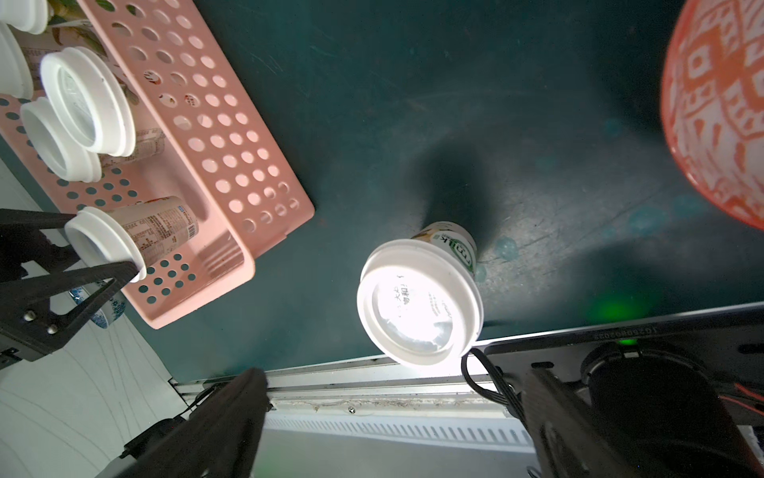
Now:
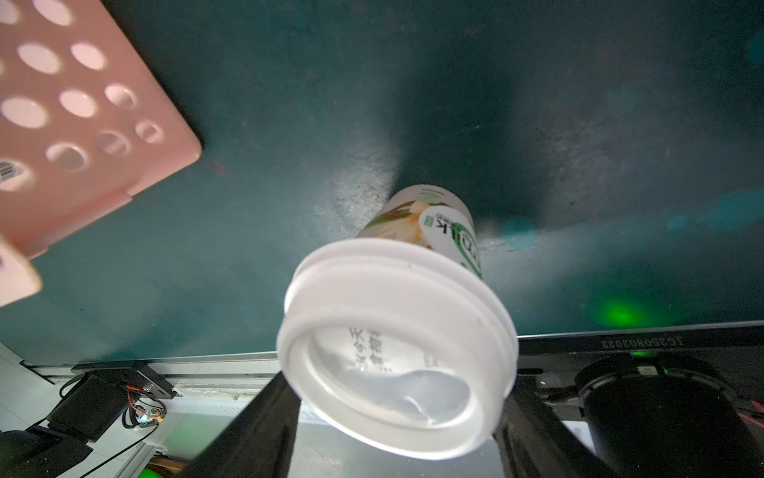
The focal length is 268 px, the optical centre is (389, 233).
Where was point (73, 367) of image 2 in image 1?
[203, 382]
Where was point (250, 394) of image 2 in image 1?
[327, 405]
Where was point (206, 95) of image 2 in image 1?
[320, 182]
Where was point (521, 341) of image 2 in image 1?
[531, 339]
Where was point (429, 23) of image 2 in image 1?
[432, 137]
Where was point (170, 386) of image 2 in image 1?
[268, 399]
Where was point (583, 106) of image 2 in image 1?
[523, 168]
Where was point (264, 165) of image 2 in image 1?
[347, 217]
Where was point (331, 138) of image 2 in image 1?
[385, 198]
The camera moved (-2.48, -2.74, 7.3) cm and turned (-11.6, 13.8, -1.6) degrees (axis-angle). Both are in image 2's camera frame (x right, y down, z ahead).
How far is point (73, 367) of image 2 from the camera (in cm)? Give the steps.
Match in image 1: (203, 382)
Lens distortion: small, but non-square pixels can throw off triangulation
Depth ≈ 40.0 cm
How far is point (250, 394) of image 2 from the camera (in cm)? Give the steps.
Match in image 1: (327, 405)
Lens distortion: small, but non-square pixels can throw off triangulation
Depth ≈ 30.7 cm
